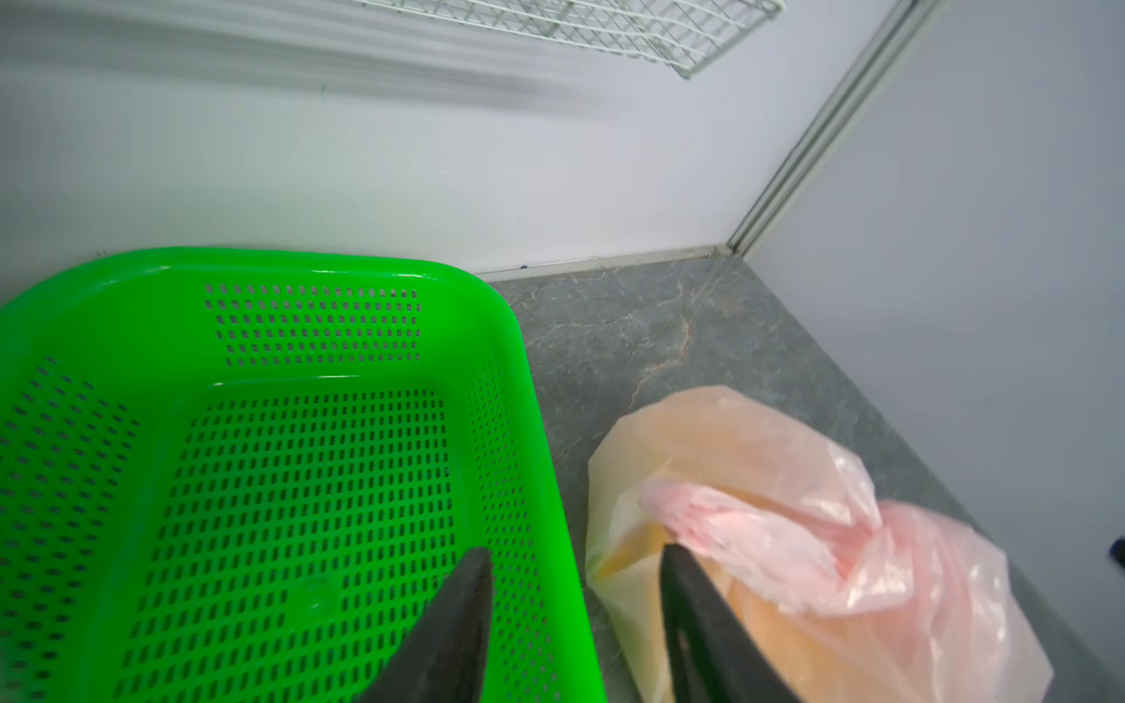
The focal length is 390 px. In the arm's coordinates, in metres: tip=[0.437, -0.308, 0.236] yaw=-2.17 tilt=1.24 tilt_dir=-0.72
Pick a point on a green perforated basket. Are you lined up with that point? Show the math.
Green perforated basket: at (271, 433)
Going straight down, the gripper lands at: (461, 672)
Offset right in the picture ≈ -0.161 m
Offset up in the picture ≈ 0.127 m
Picture right, in the arm's axes = (cos(yaw), sin(yaw)) = (cos(-2.17), sin(-2.17)) = (-0.564, -0.826)
Picture up, in the arm's axes = (-sin(yaw), cos(yaw)) = (0.826, -0.564)
Move = offset right × picture right + offset up × picture up = -0.161 × (-0.564, -0.826) + 0.127 × (0.826, -0.564) = (0.196, 0.061) m
New position = tip + move = (0.437, -0.308) + (0.196, 0.061) = (0.633, -0.247) m
Length of the move = √(0.196² + 0.061²) = 0.205 m
Lined up (within 0.02 m)? 0.205 ≥ 0.02, so no
